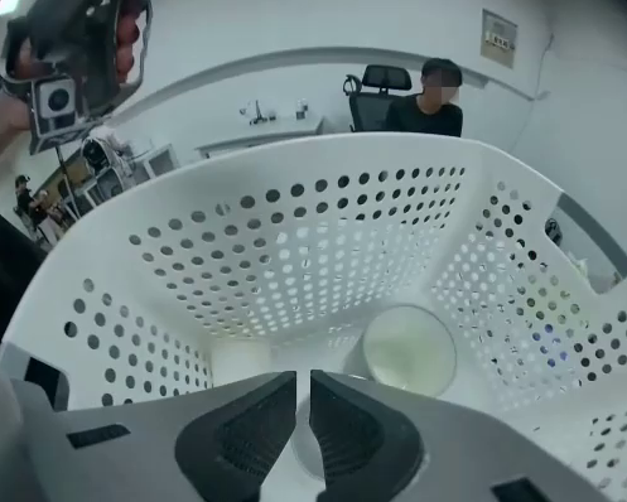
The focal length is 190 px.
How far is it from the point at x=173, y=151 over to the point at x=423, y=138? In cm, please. About 330.9cm.
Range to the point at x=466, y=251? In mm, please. About 200mm.
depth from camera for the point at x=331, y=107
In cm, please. About 192.8cm.
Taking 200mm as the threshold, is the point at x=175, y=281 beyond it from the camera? No.
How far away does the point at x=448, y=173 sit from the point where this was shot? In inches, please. About 6.1in.
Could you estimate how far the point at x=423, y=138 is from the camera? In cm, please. About 12.8cm.
